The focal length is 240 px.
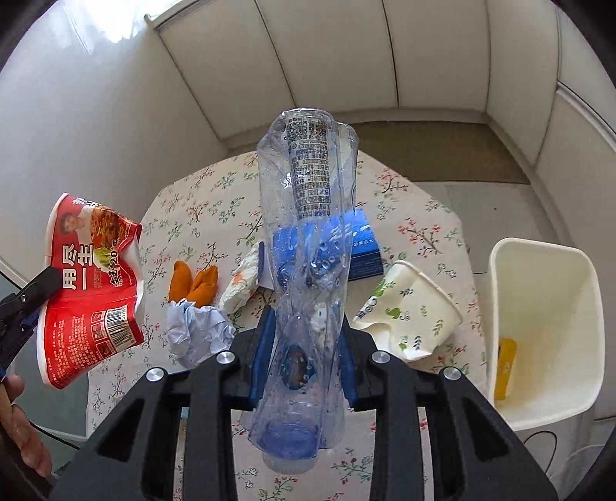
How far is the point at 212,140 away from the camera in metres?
0.920

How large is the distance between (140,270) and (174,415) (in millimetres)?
115

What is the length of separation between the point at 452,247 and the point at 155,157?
2.736ft

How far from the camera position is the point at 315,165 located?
0.082 meters

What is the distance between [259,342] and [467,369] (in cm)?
20.2

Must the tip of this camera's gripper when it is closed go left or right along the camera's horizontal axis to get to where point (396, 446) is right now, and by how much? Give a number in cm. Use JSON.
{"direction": "right", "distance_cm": 2.1}

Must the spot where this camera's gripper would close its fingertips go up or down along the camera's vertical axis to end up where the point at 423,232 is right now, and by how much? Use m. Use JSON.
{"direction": "up", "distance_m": 0.063}

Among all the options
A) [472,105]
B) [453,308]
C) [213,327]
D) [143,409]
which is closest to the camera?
[143,409]

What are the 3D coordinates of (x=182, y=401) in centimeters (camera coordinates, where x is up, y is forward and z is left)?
(-4.7, 5.9, 3.9)

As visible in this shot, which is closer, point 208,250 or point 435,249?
point 435,249

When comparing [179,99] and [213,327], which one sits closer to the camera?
[213,327]

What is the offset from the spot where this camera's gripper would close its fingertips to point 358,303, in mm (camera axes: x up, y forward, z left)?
(-13, 105, -56)

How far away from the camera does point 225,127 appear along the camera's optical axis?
909 millimetres

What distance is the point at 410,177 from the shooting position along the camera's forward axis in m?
0.644

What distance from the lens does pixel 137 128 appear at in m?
0.536

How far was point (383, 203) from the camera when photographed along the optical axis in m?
0.294

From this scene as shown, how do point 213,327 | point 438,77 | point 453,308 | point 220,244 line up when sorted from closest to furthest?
point 453,308, point 213,327, point 220,244, point 438,77

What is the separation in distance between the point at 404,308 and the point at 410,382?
140mm

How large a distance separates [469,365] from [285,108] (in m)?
0.973

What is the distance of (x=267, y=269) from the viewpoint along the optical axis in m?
0.255

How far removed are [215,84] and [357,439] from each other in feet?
3.551

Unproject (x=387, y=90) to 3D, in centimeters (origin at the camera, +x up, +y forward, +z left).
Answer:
(60.8, 68.3, -31.4)

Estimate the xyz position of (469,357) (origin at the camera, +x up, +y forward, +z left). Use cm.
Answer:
(-9.7, 16.8, -15.8)

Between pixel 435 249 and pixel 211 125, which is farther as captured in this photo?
pixel 211 125

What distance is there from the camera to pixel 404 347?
0.585 feet

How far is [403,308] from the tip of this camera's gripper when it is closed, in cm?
10.6

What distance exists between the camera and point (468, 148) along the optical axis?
2.104 feet
